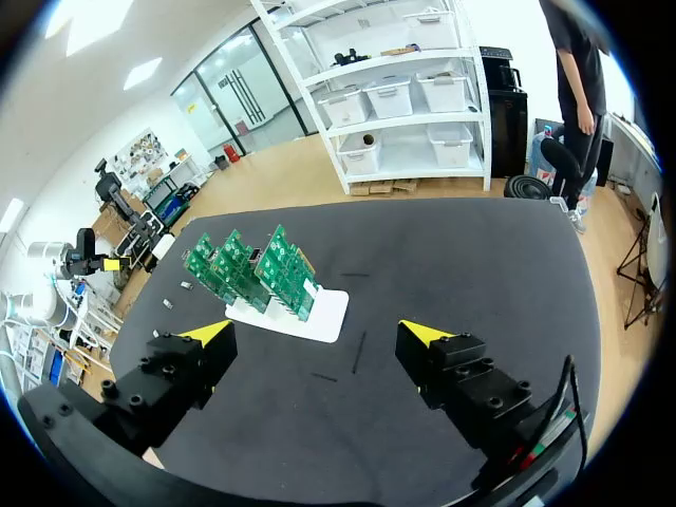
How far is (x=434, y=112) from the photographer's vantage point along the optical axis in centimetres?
106.5

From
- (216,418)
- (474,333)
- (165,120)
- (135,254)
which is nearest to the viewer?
(474,333)

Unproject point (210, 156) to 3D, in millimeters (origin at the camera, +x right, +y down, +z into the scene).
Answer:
(-2613, -2064, 4411)

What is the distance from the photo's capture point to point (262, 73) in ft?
8.675

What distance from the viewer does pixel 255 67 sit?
257.0cm

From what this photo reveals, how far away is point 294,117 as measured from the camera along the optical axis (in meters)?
3.205

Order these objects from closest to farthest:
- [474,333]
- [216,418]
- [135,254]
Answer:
[474,333], [216,418], [135,254]

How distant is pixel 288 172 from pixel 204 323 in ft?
8.001

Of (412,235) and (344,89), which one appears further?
(344,89)

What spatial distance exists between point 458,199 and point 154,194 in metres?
4.264

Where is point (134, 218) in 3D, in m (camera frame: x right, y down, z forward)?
(-1.932, -0.283, 1.663)

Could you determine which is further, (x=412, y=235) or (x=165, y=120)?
(x=165, y=120)

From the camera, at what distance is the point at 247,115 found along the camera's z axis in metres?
3.372

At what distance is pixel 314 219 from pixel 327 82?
64.76 inches

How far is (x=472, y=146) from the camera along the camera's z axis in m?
1.340

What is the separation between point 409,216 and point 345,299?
191 mm

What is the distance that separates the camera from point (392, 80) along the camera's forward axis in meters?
1.085

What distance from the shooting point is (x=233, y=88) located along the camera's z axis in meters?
2.944

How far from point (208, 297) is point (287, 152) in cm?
311.9

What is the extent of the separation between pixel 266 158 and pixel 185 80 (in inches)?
108.78

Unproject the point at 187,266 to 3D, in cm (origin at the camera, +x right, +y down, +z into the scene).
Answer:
(-19.6, 3.0, 27.9)

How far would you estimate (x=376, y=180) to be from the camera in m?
1.694

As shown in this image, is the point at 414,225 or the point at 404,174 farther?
the point at 404,174
